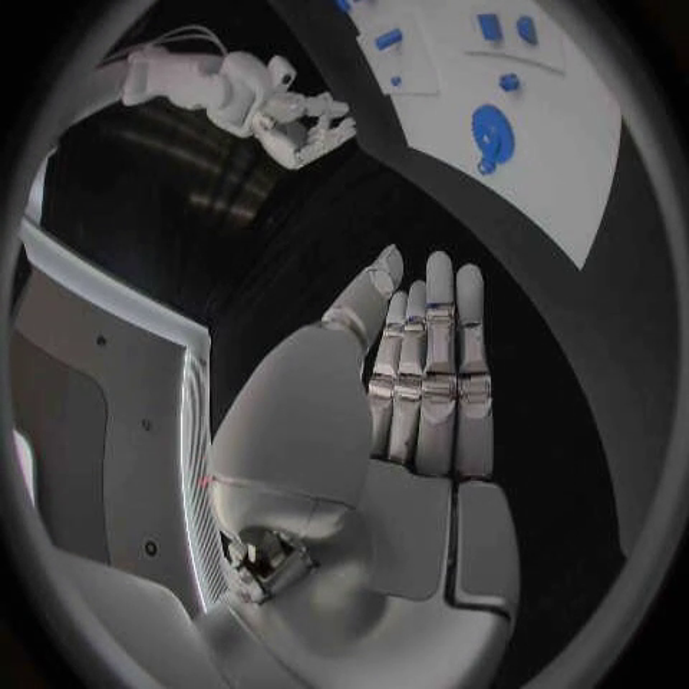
Q1. How far from the camera would you say the point at (493, 205) is (inches)?
A1. That's 8.9 in.

Q2. Where along the depth axis is the point at (172, 332), counting from the camera (inches)?
A2. Approximately 46.2 in.

Q3. The point at (203, 375) is how far from the camera (inches)?
A3. About 49.6 in from the camera.

